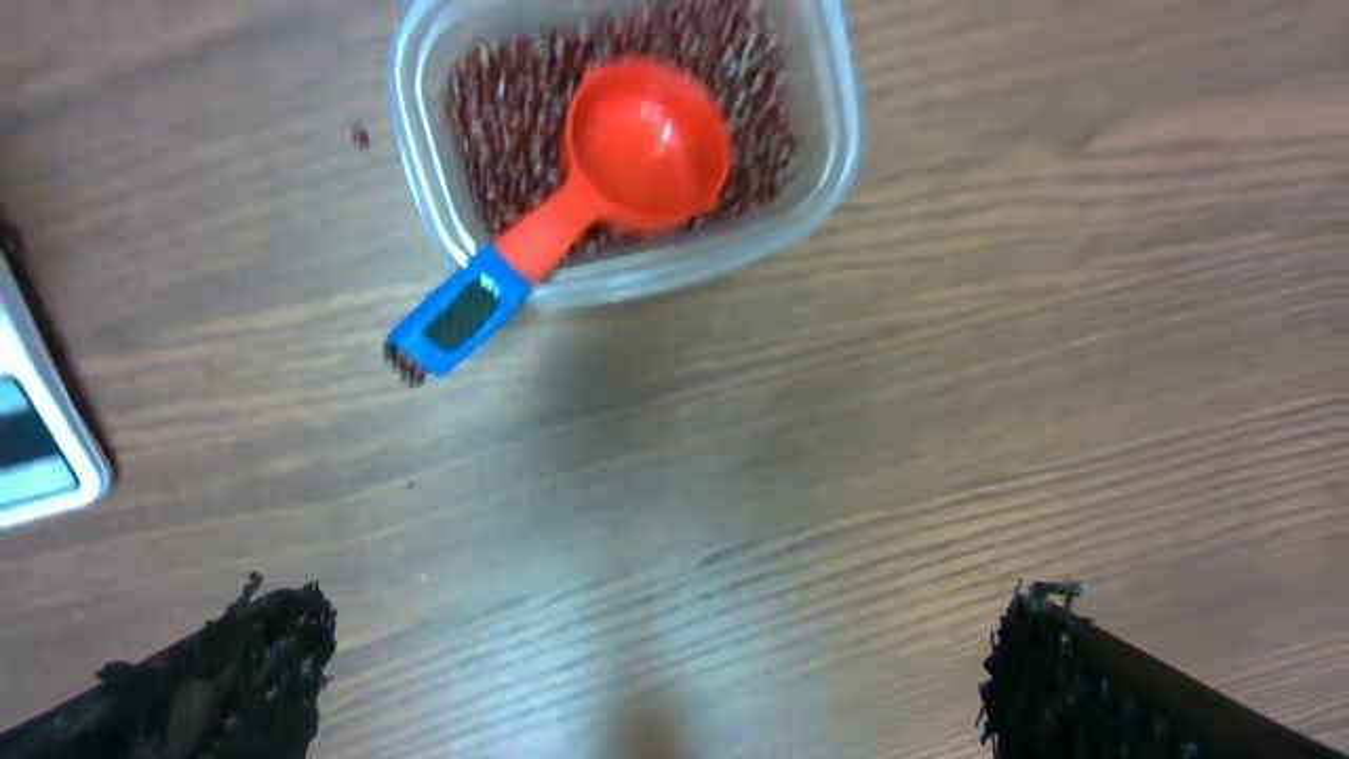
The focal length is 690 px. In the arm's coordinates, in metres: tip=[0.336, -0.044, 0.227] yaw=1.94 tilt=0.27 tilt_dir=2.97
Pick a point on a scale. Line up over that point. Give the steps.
Scale: at (32, 422)
Going straight down, the gripper lands at: (601, 350)
Gap right in the picture ≈ -0.239 m
Gap up in the picture ≈ -0.023 m
Picture right, in the arm's axes = (cos(yaw), sin(yaw)) = (cos(1.94), sin(1.94)) = (-0.361, 0.933)
Picture up, in the arm's axes = (-sin(yaw), cos(yaw)) = (-0.933, -0.361)
Move = gap right * picture right + gap up * picture up = -0.239 * (-0.361, 0.933) + (-0.023) * (-0.933, -0.361) = (0.108, -0.215) m
Target = tip + move = (0.336, -0.044) + (0.108, -0.215) = (0.444, -0.259) m
Distance to move = sqrt(0.108^2 + (-0.215)^2) = 0.241 m
Lined up to begin with (within 0.02 m)? 0.241 >= 0.02, so no
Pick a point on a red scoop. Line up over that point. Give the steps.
Red scoop: at (641, 138)
Going straight down, the gripper lands at: (601, 350)
Gap right in the picture ≈ 0.014 m
Gap up in the picture ≈ 0.090 m
Picture right, in the arm's axes = (cos(yaw), sin(yaw)) = (cos(1.94), sin(1.94)) = (-0.361, 0.933)
Picture up, in the arm's axes = (-sin(yaw), cos(yaw)) = (-0.933, -0.361)
Move = gap right * picture right + gap up * picture up = 0.014 * (-0.361, 0.933) + 0.090 * (-0.933, -0.361) = (-0.089, -0.019) m
Target = tip + move = (0.336, -0.044) + (-0.089, -0.019) = (0.247, -0.063) m
Distance to move = sqrt((-0.089)^2 + (-0.019)^2) = 0.091 m
Lined up to begin with (within 0.02 m)? 0.091 >= 0.02, so no
